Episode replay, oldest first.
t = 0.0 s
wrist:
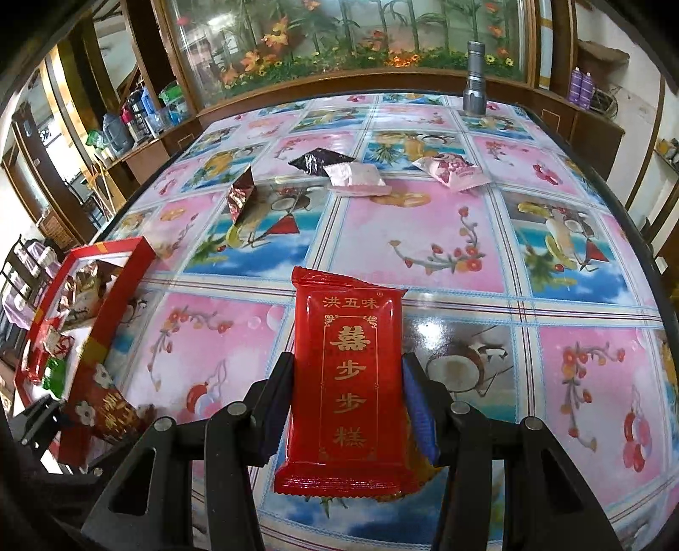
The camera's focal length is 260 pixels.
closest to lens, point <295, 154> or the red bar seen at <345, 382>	The red bar seen at <345, 382>
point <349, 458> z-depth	9 cm
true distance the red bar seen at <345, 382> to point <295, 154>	30 cm
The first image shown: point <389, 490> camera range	8 cm
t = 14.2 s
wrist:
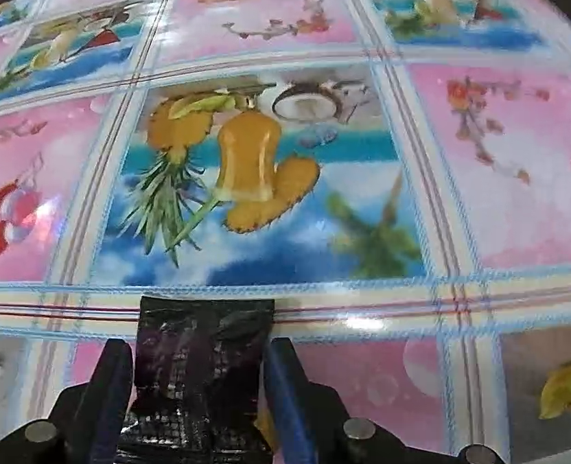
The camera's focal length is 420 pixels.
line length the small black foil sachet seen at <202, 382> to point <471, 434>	8 cm
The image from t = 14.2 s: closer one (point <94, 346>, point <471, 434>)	Point <471, 434>
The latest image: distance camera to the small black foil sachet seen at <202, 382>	11 cm
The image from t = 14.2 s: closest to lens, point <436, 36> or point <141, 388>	Point <141, 388>
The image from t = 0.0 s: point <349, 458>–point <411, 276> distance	12 cm
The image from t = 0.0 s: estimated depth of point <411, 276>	17 cm
